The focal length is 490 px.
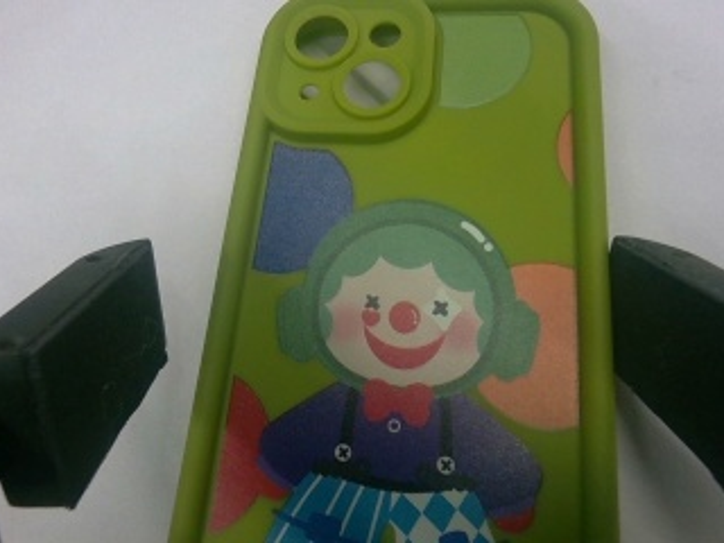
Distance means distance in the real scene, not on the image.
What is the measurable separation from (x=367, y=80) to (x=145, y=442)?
9.3cm

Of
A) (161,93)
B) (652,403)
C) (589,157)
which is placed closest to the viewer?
(652,403)

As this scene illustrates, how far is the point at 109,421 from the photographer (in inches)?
2.90

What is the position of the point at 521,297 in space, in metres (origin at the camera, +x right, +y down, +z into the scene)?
(0.031, 0.005, 0.096)

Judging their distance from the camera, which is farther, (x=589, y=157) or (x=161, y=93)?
(x=161, y=93)

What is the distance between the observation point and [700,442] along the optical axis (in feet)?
0.232

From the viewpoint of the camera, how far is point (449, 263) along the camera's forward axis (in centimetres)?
9.9

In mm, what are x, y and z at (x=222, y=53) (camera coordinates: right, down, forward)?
(-37, -58, 128)

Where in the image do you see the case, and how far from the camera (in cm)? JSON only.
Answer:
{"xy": [397, 295], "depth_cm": 9.8}

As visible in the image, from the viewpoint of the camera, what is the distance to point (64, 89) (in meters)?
0.130

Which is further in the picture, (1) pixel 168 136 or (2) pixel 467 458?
(1) pixel 168 136

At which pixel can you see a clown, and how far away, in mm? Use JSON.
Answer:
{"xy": [408, 329], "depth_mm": 96}

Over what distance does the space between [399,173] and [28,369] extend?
0.077 metres

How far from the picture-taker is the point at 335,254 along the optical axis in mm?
102

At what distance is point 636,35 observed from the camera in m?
0.116

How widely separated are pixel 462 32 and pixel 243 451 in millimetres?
104

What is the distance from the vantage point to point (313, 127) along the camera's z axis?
11.0cm

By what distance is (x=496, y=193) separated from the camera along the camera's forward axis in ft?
0.340
